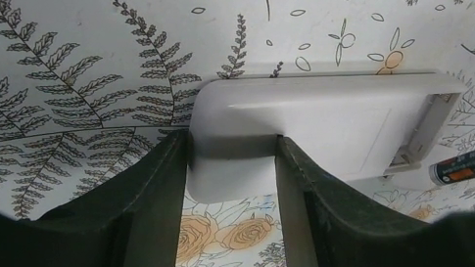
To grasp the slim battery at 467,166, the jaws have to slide right.
